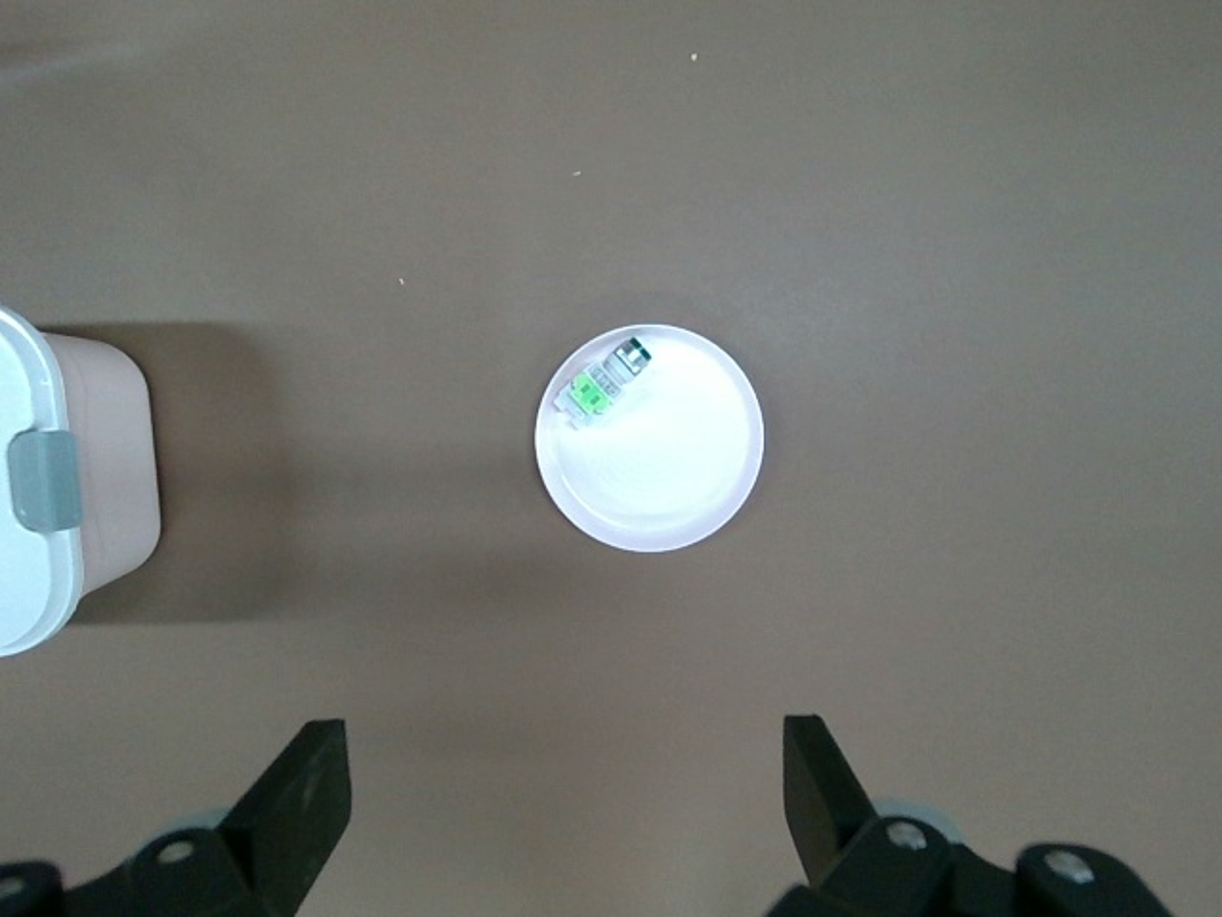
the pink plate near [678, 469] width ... 7.3 in
